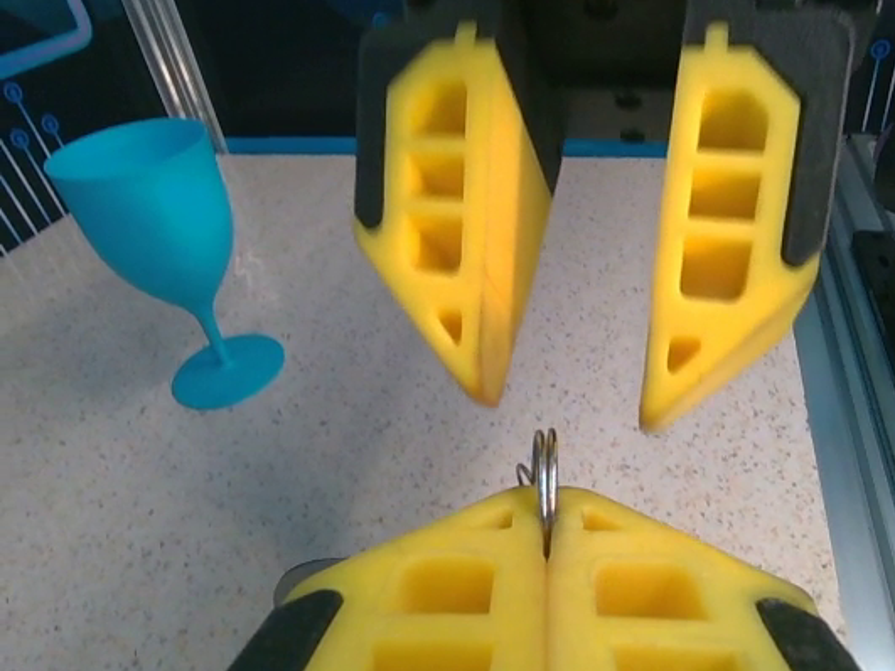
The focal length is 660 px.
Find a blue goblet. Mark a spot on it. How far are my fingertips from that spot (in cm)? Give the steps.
Where the fingertips would meet: pixel (548, 526), depth ≈ 9.3 cm
Blue goblet: pixel (140, 184), depth ≈ 32.9 cm
Ahead = object depth - fingertip depth = 32.9 - 9.3 = 23.6 cm
Right of the fingertips ≈ -20.3 cm
Down from the fingertips ≈ -8.5 cm
Distance = √(ahead² + right² + down²) = √(23.6² + (-20.3)² + (-8.5)²) = 32.3 cm
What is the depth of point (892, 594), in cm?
29.4
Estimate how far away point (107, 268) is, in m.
0.578
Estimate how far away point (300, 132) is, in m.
0.824
